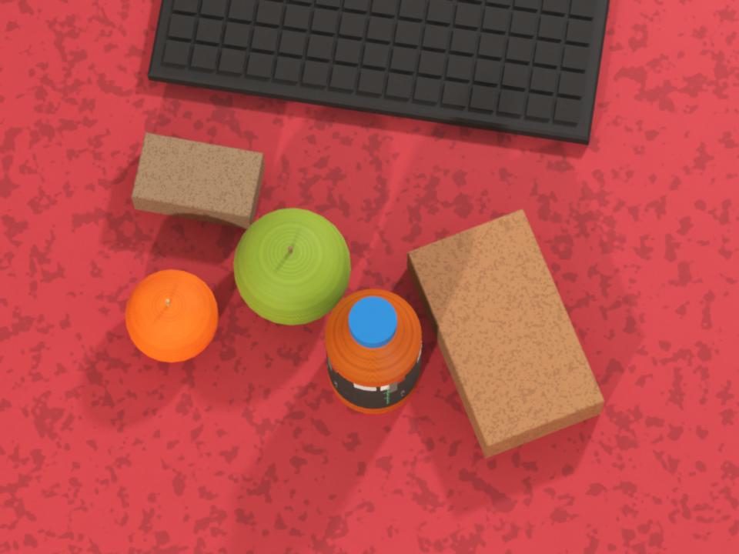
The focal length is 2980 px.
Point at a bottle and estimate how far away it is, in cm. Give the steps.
Location: (373, 351)
Edge pixels: (326, 351), (420, 351)
Size in the image = 420 - 326 = 94 px
True size ≈ 5.9 cm
Distance from the camera = focal length · true size / size in the image = 2980 · 5.9 / 94 = 187.0 cm
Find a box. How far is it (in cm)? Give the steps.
Location: (504, 333)
Edge pixels: (463, 231), (546, 434)
Size in the image = √((546 - 463)² + (434 - 231)²) = 219 px
True size ≈ 14.3 cm
Distance from the camera = focal length · true size / size in the image = 2980 · 14.3 / 219 = 194.6 cm
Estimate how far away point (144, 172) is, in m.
1.976
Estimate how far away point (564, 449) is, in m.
1.954
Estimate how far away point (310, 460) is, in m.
1.954
